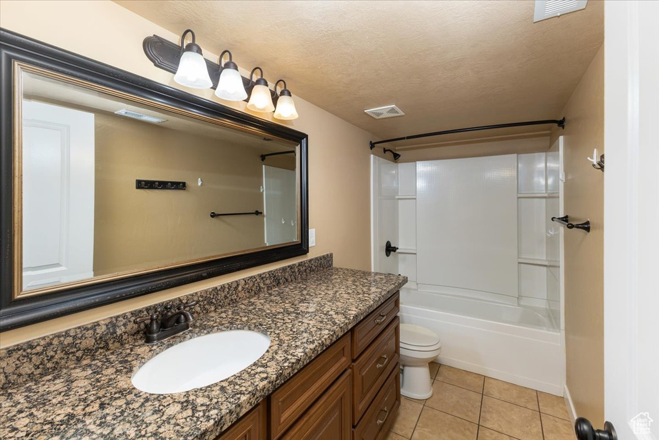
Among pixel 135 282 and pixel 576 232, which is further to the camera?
pixel 576 232

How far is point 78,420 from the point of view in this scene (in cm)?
64

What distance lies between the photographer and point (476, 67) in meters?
1.47

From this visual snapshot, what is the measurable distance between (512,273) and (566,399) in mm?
1173

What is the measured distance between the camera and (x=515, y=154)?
2869 millimetres

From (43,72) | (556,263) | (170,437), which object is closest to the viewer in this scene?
(170,437)

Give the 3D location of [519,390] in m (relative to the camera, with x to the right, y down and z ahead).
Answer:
(1.52, 1.36, 2.21)

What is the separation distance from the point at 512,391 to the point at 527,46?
2.42m

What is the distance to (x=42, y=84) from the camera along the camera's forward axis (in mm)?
840

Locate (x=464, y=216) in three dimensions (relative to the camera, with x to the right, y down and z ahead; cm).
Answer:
(154, -4, 314)

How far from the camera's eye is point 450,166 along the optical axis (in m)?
3.19

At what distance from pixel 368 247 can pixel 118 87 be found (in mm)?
2259

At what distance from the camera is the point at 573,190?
1.82 metres

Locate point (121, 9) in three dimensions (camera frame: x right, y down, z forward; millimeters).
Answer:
(-752, -760, 1002)

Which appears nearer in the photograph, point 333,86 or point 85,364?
point 85,364

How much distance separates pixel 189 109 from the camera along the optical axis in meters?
1.22

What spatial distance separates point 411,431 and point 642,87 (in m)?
2.11

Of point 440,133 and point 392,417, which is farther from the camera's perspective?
point 440,133

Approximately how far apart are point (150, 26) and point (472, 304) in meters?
3.45

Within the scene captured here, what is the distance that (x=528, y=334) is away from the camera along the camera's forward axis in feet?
7.30

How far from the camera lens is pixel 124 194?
1037 mm

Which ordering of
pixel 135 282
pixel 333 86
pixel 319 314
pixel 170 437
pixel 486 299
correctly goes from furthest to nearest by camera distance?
pixel 486 299 > pixel 333 86 > pixel 319 314 > pixel 135 282 > pixel 170 437

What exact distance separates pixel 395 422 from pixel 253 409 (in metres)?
1.58
